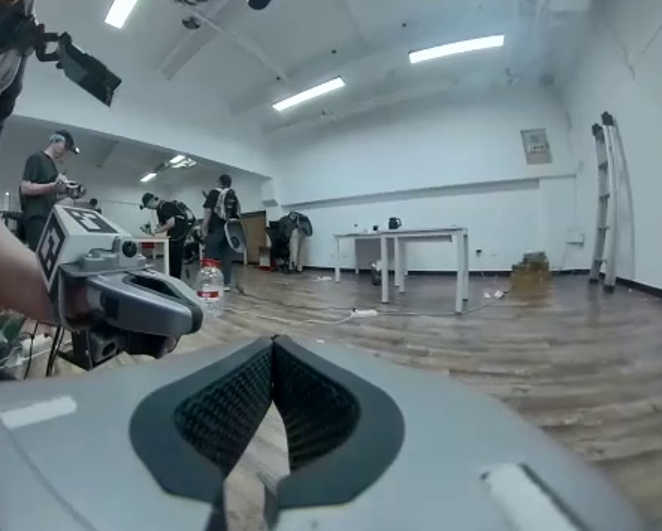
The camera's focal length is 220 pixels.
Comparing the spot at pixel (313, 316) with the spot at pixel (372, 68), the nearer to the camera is the spot at pixel (313, 316).
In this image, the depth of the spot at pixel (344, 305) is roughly 2.70 meters.
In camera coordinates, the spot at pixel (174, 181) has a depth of 4.40 meters.
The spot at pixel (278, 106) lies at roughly 3.20 meters from the camera.
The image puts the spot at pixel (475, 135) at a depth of 3.33 meters.
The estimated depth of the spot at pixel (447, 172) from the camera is 3.63 meters.
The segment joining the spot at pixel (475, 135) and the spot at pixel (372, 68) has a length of 2.08 meters.
